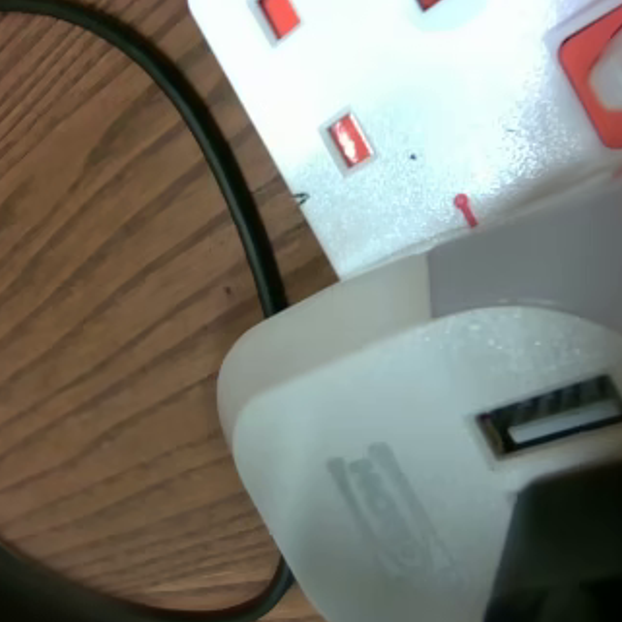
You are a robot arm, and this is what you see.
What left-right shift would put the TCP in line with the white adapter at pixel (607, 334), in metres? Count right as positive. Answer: +0.030
